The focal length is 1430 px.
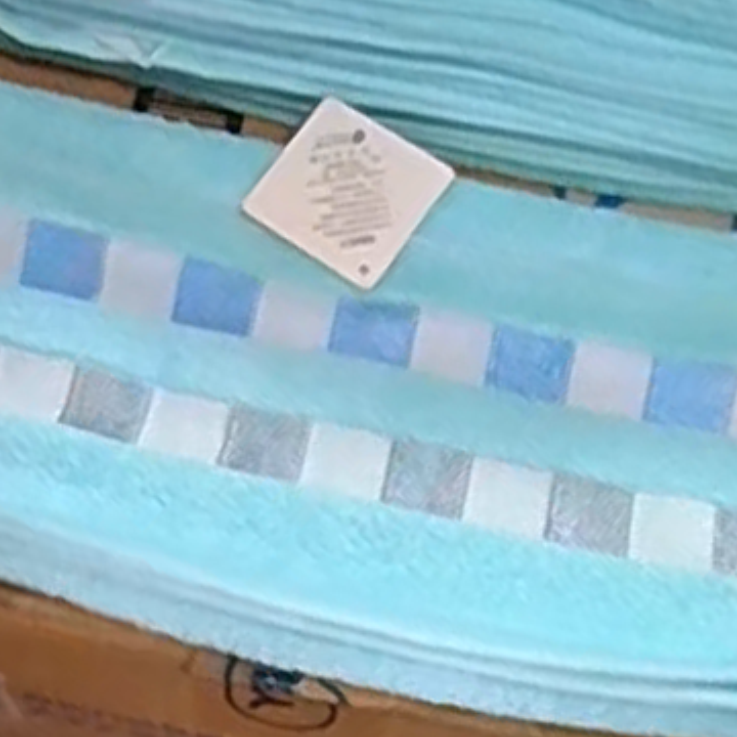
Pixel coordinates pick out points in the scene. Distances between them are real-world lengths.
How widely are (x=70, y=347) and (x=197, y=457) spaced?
0.054 metres

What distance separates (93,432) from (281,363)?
0.200 ft

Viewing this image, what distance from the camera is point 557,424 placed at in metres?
0.437

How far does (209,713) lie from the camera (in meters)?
0.450

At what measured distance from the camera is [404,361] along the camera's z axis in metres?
0.437

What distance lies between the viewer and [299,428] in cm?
42.8

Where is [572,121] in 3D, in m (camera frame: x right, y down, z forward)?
(0.066, -0.080, 0.478)

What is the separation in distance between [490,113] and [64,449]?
0.589 ft

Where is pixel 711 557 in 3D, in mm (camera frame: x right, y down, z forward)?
(100, 56, 421)

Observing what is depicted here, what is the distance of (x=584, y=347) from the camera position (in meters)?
0.447

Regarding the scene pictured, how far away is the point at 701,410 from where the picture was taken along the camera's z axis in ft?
1.451

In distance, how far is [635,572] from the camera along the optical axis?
1.369 feet

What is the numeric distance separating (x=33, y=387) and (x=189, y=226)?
71 mm

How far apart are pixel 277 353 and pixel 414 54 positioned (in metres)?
0.106

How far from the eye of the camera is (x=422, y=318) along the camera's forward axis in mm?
444

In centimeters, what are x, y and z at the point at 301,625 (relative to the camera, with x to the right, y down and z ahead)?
(-1.8, 7.1, 38.8)

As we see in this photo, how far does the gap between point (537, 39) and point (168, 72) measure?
12.4 cm

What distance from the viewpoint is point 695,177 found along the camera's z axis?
49.0cm
